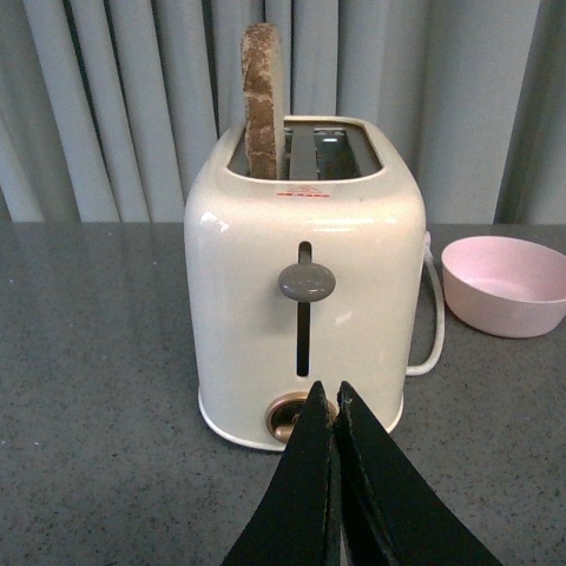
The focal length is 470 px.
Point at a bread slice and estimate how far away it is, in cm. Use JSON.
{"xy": [260, 47], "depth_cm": 26.8}
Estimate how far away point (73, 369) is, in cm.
37.0
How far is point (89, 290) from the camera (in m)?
0.477
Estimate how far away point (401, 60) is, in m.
0.533
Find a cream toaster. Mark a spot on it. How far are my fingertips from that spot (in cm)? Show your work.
Where the fingertips would meet: at (320, 389), depth: about 10.2 cm
Cream toaster: at (304, 262), depth: about 21.1 cm
Ahead = object depth - fingertip depth = 21.1 - 10.2 = 10.9 cm
Right of the fingertips: about 0.3 cm
Down from the fingertips: about -3.4 cm
Total distance = sqrt(ahead^2 + right^2 + down^2) = sqrt(10.9^2 + 0.3^2 + (-3.4)^2) = 11.4 cm
